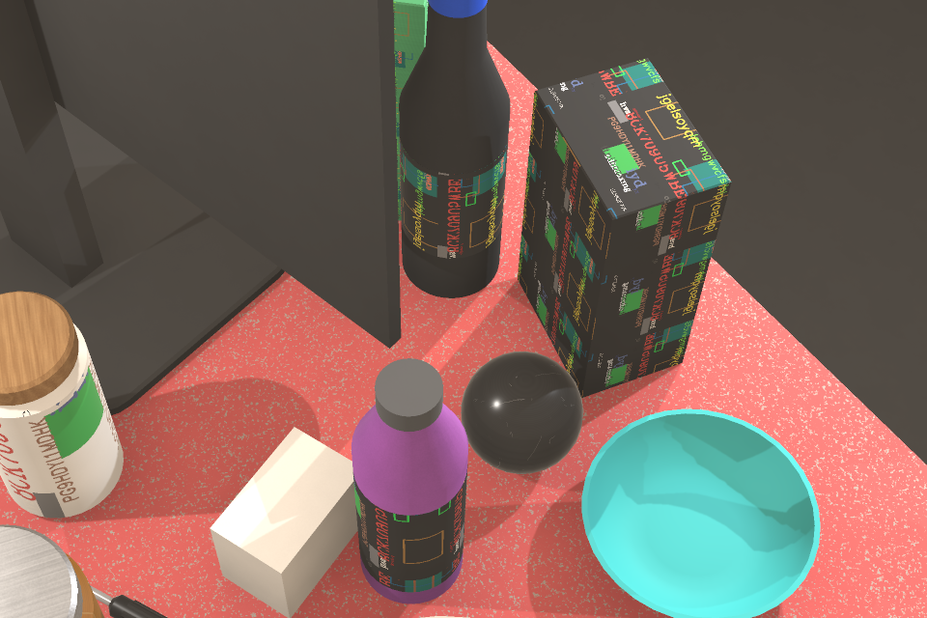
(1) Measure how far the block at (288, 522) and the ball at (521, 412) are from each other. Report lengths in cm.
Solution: 13.3 centimetres
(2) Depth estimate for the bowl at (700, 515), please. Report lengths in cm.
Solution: 77.9 centimetres
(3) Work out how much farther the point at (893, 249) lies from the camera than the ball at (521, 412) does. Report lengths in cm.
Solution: 129.7 centimetres
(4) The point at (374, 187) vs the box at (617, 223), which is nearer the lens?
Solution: The point at (374, 187)
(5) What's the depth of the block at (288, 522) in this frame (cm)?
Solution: 71.3 centimetres
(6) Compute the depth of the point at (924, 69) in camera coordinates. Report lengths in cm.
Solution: 225.2 centimetres
